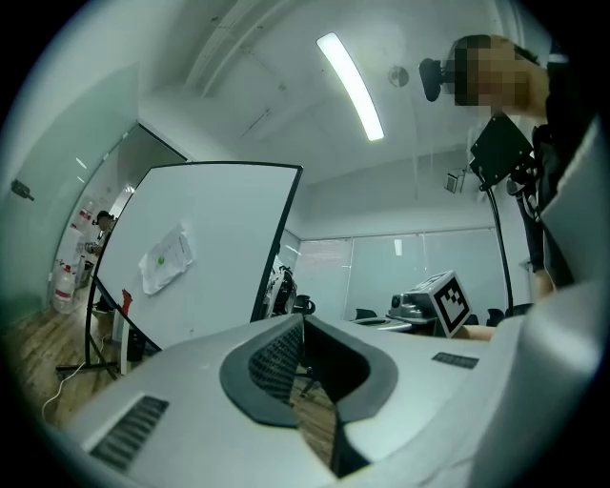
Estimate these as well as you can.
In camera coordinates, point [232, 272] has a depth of 0.4 meters.
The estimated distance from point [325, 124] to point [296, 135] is 0.5 meters.
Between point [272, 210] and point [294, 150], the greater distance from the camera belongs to point [294, 150].
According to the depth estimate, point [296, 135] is 2.1 meters from the camera.
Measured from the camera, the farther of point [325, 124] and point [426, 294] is point [325, 124].
